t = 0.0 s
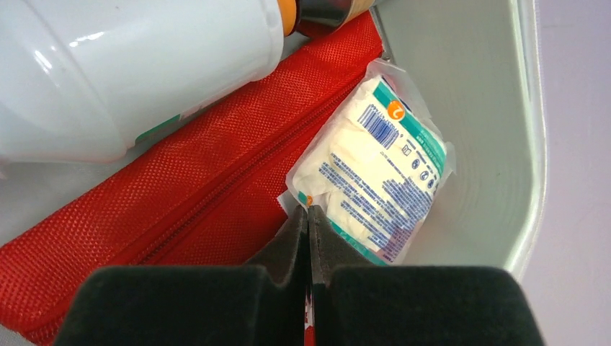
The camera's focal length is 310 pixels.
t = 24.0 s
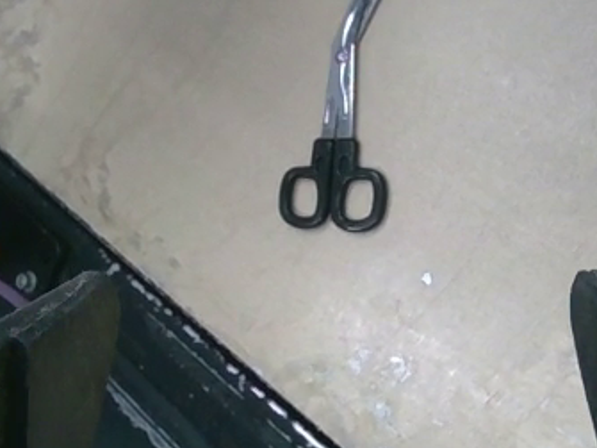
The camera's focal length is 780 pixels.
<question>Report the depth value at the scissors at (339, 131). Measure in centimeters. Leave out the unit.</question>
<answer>40.2</answer>
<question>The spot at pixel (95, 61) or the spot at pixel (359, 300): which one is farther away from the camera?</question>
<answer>spot at pixel (95, 61)</answer>
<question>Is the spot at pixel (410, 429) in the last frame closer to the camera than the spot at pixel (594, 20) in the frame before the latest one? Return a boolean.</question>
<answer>False</answer>
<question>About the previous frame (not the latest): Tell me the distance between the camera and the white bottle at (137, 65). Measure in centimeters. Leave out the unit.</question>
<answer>7.2</answer>
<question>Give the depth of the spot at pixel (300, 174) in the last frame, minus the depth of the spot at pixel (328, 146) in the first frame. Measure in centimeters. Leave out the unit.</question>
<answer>27.1</answer>
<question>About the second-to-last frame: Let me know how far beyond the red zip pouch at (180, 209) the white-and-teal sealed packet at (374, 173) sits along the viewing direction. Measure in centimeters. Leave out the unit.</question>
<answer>4.9</answer>
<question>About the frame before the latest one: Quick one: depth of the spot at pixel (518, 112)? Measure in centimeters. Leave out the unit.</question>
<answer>16.8</answer>
